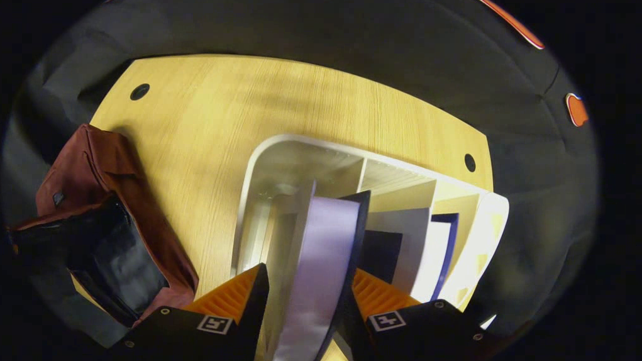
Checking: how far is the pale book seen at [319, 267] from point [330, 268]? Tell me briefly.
It comes to 6 millimeters.

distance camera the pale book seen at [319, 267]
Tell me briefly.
It's 91 millimeters away.

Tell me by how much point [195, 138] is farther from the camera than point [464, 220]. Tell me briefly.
103 millimeters farther.

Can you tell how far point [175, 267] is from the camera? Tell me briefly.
It's roughly 220 millimeters from the lens.

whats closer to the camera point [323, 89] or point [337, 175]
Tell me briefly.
Point [337, 175].

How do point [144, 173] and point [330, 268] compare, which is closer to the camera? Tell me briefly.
That would be point [330, 268].

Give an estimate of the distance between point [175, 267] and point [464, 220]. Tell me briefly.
About 409 millimeters apart.

